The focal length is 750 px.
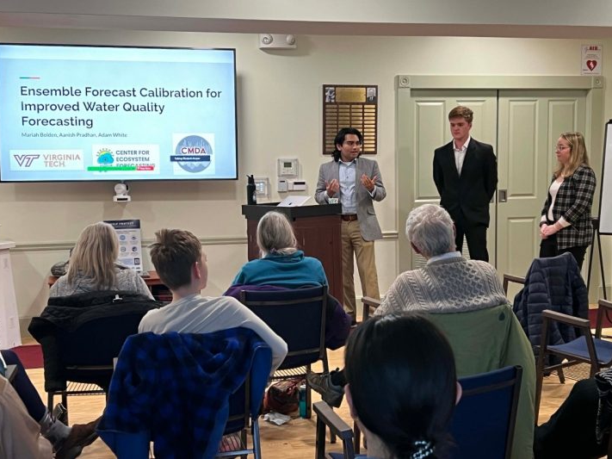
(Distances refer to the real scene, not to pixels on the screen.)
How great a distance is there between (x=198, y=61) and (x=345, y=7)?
218 cm

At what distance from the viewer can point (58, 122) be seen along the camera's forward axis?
5.96 meters

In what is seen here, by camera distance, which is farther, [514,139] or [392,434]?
[514,139]

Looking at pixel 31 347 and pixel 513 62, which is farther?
pixel 513 62

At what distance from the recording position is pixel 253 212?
5.63 m

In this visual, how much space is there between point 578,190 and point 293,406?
272 centimetres

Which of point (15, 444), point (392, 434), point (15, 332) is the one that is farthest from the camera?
point (15, 332)

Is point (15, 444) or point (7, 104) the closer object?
point (15, 444)

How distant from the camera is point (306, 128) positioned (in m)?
6.56

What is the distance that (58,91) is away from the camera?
592cm

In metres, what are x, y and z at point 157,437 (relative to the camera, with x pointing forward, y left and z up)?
(2.44, 0.49, -0.68)

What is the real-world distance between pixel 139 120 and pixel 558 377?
3732 mm

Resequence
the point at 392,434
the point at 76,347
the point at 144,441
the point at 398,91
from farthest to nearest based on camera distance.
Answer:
the point at 398,91
the point at 76,347
the point at 144,441
the point at 392,434

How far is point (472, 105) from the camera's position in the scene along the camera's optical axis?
694 centimetres

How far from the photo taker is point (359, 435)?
131 inches

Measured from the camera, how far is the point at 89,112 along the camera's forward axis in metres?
6.00

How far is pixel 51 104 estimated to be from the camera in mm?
5912

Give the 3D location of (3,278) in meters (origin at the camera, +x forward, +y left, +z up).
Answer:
(5.50, 2.23, -0.36)

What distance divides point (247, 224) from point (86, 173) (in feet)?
4.53

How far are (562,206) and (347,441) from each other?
3.98 m

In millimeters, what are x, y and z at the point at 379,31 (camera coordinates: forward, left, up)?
(4532, -442, 1197)

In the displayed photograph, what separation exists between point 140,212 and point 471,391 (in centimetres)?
463

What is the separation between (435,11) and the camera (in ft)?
14.3
